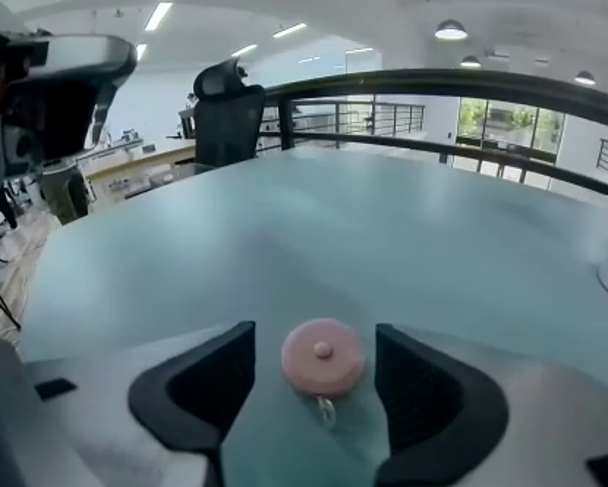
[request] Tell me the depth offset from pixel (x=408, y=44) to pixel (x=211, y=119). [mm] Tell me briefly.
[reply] That's about -2627 millimetres.
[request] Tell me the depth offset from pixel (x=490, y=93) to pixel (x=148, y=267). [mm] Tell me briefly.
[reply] That's about -144 millimetres.
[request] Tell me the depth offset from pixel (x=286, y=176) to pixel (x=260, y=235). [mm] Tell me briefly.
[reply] That's about -194 millimetres.
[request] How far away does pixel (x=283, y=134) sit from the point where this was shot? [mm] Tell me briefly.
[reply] About 990 millimetres.
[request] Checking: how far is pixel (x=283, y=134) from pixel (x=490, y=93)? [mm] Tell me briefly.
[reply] About 861 millimetres apart.
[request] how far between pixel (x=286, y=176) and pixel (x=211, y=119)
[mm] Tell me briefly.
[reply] 707 millimetres or so.
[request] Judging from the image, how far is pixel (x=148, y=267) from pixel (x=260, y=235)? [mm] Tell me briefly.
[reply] The distance is about 141 millimetres.
